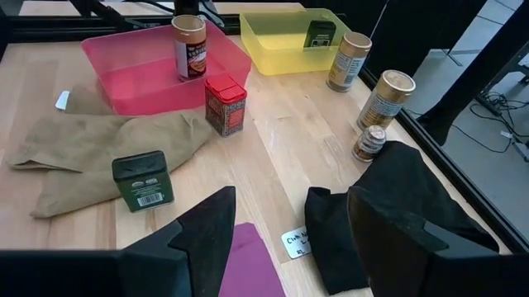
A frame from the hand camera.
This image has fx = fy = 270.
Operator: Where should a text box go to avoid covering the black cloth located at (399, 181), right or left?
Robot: Left.
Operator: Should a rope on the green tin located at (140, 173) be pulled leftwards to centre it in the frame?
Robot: No.
